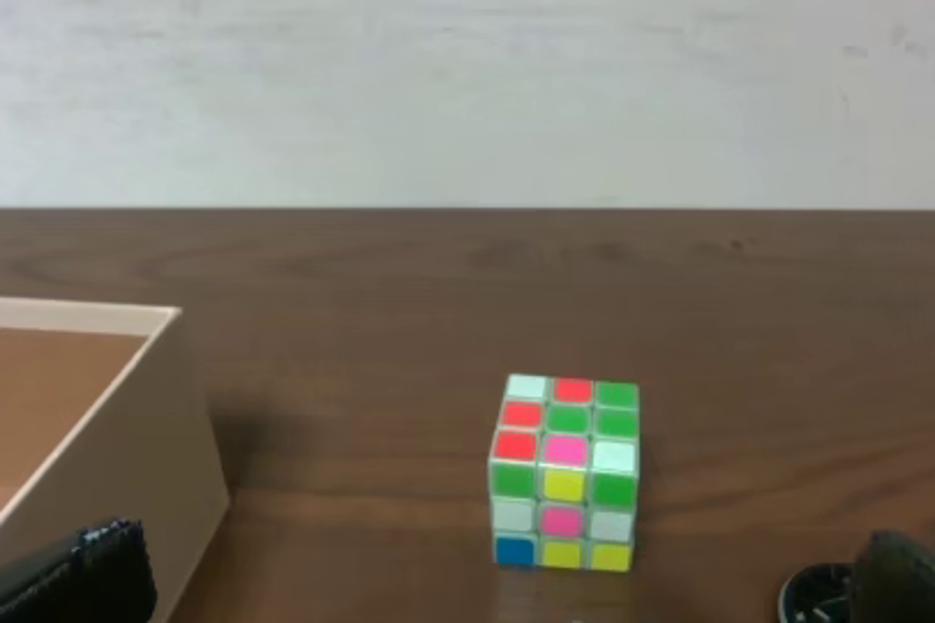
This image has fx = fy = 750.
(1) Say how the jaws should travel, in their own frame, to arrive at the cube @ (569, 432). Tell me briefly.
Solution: Move 2.8 cm right, 9.0 cm down and 17.0 cm forward.
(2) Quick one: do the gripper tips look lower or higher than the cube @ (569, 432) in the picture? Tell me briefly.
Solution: In the picture, the gripper tips appear lower than the cube @ (569, 432).
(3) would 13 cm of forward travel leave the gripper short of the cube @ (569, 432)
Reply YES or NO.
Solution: YES
